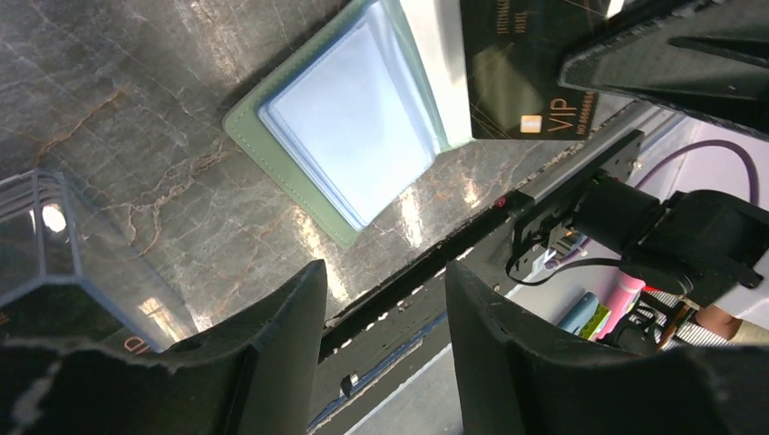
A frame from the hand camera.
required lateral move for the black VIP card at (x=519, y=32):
right
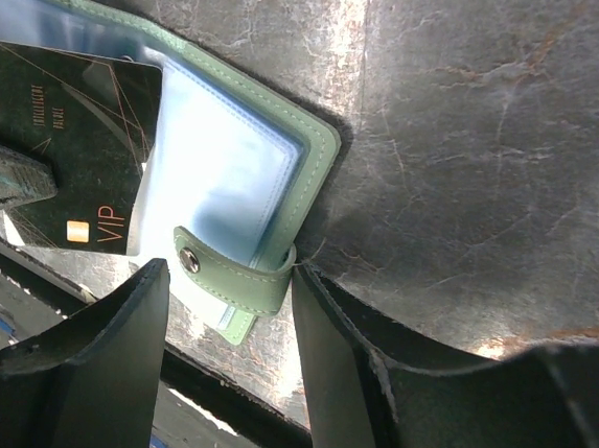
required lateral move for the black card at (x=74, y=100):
left
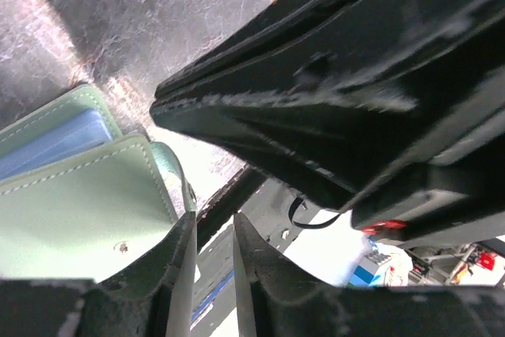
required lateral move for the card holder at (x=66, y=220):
left
